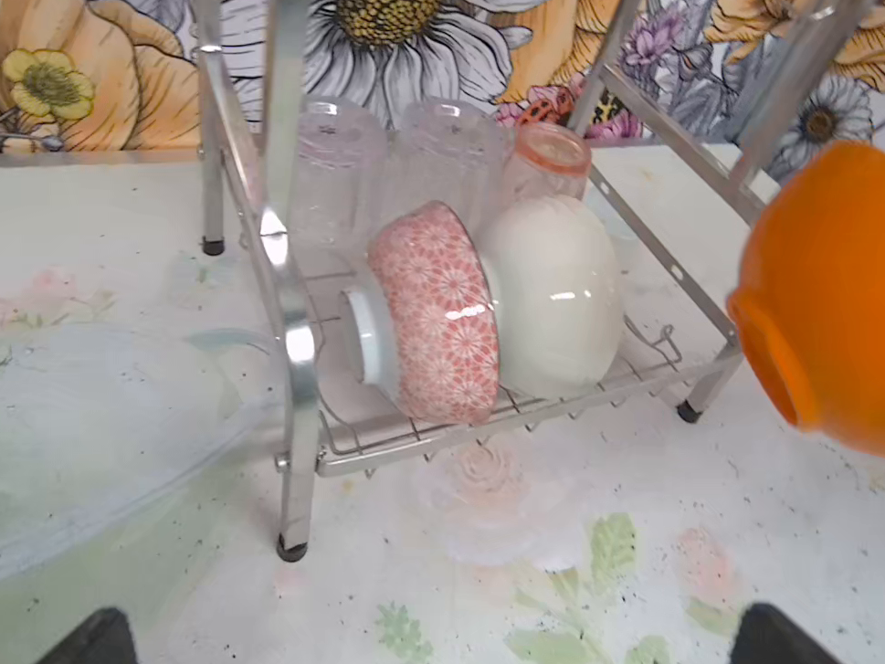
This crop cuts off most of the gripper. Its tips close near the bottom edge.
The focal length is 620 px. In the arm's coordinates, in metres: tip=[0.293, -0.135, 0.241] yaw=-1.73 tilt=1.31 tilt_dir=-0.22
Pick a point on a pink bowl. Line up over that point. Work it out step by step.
Pink bowl: at (437, 313)
Going straight down, the gripper lands: below the picture
Offset right in the picture ≈ 0.024 m
Offset up in the picture ≈ 0.170 m
Picture right, in the arm's axes = (cos(yaw), sin(yaw)) = (cos(-1.73), sin(-1.73)) = (-0.159, -0.987)
Picture up, in the arm's axes = (-sin(yaw), cos(yaw)) = (0.987, -0.159)
Move = offset right × picture right + offset up × picture up = 0.024 × (-0.159, -0.987) + 0.170 × (0.987, -0.159) = (0.164, -0.051) m
Goal = tip + move = (0.293, -0.135) + (0.164, -0.051) = (0.457, -0.186) m
Distance to move = √(0.164² + (-0.051)²) = 0.172 m
Lined up before the move (within 0.02 m)? 0.172 ≥ 0.02, so no
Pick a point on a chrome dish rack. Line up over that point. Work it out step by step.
Chrome dish rack: at (289, 5)
Going straight down, the gripper lands: below the picture
Offset right in the picture ≈ -0.052 m
Offset up in the picture ≈ 0.180 m
Picture right, in the arm's axes = (cos(yaw), sin(yaw)) = (cos(-1.73), sin(-1.73)) = (-0.159, -0.987)
Picture up, in the arm's axes = (-sin(yaw), cos(yaw)) = (0.987, -0.159)
Move = offset right × picture right + offset up × picture up = -0.052 × (-0.159, -0.987) + 0.180 × (0.987, -0.159) = (0.186, 0.023) m
Goal = tip + move = (0.293, -0.135) + (0.186, 0.023) = (0.479, -0.112) m
Distance to move = √(0.186² + 0.023²) = 0.187 m
Lined up before the move (within 0.02 m)? 0.187 ≥ 0.02, so no
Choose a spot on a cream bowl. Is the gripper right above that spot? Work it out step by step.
Cream bowl: at (561, 298)
Going straight down, the gripper lands: below the picture
Offset right in the picture ≈ 0.090 m
Offset up in the picture ≈ 0.196 m
Picture right, in the arm's axes = (cos(yaw), sin(yaw)) = (cos(-1.73), sin(-1.73)) = (-0.159, -0.987)
Picture up, in the arm's axes = (-sin(yaw), cos(yaw)) = (0.987, -0.159)
Move = offset right × picture right + offset up × picture up = 0.090 × (-0.159, -0.987) + 0.196 × (0.987, -0.159) = (0.179, -0.120) m
Goal = tip + move = (0.293, -0.135) + (0.179, -0.120) = (0.472, -0.255) m
Distance to move = √(0.179² + (-0.120)²) = 0.216 m
Lined up (within 0.02 m)? 0.216 ≥ 0.02, so no
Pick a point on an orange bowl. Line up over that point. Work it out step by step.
Orange bowl: at (882, 298)
Going straight down, the gripper lands: below the picture
Offset right in the picture ≈ 0.138 m
Offset up in the picture ≈ 0.099 m
Picture right, in the arm's axes = (cos(yaw), sin(yaw)) = (cos(-1.73), sin(-1.73)) = (-0.159, -0.987)
Picture up, in the arm's axes = (-sin(yaw), cos(yaw)) = (0.987, -0.159)
Move = offset right × picture right + offset up × picture up = 0.138 × (-0.159, -0.987) + 0.099 × (0.987, -0.159) = (0.076, -0.152) m
Goal = tip + move = (0.293, -0.135) + (0.076, -0.152) = (0.369, -0.287) m
Distance to move = √(0.076² + (-0.152)²) = 0.170 m
Lined up before the move (within 0.02 m)? 0.170 ≥ 0.02, so no
